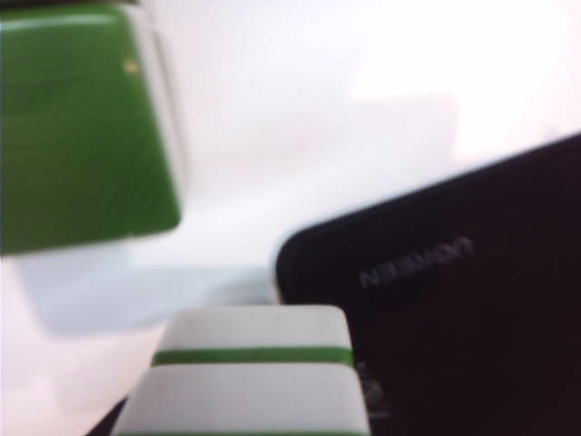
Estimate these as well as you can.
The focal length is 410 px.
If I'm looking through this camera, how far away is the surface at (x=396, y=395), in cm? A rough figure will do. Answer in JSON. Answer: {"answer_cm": 15}
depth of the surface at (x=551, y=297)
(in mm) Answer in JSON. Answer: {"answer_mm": 146}
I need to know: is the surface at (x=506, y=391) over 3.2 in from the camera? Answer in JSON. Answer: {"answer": true}
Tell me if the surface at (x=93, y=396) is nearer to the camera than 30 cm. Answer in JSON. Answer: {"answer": true}
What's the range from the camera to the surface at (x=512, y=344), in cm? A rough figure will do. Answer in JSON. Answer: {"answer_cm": 15}
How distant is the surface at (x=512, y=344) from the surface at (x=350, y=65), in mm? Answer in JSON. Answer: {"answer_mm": 119}
